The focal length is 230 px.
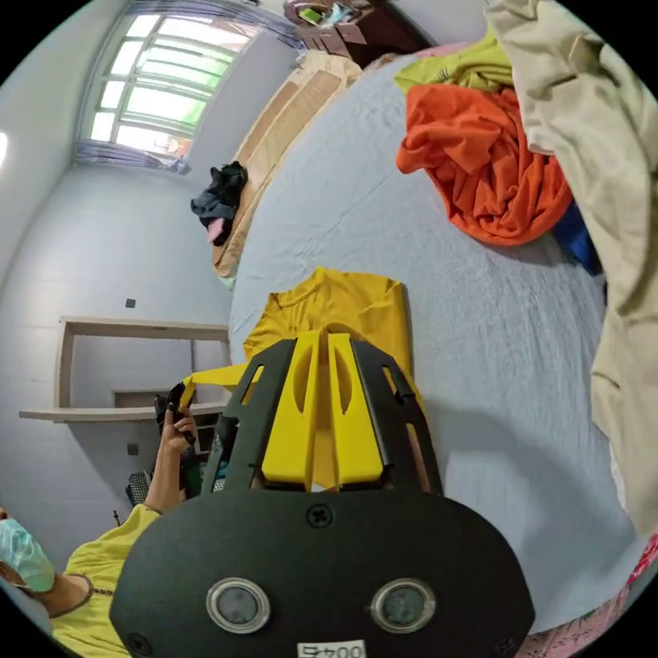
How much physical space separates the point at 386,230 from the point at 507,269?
0.253 metres

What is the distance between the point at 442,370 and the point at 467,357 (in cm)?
4.8

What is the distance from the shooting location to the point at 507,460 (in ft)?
0.798

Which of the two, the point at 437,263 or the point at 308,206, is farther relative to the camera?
the point at 308,206

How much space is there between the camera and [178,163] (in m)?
3.389

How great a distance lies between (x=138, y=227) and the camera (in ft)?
9.371

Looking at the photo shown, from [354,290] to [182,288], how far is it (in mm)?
3590

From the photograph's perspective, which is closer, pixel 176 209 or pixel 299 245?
pixel 299 245

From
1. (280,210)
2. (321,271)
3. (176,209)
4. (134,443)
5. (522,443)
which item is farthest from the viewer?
(176,209)

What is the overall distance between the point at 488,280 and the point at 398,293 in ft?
0.512

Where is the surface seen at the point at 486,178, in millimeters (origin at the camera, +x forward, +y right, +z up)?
(243, 225, 219)

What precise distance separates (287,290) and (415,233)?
1.390 ft

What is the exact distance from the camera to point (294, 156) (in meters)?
0.783

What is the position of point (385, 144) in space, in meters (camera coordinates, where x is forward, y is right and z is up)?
(0.456, 0.141, 0.461)

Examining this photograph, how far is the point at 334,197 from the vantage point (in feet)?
1.901

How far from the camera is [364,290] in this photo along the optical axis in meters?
0.457

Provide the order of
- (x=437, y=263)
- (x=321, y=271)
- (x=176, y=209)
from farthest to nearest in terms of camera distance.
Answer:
1. (x=176, y=209)
2. (x=321, y=271)
3. (x=437, y=263)

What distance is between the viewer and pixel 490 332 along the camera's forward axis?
293 mm

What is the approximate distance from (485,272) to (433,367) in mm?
177

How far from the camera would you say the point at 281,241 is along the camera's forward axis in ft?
2.512

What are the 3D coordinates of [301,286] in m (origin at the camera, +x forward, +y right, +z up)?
(0.632, -0.077, 0.120)

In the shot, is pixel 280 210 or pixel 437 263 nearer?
pixel 437 263

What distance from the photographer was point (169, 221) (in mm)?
3272
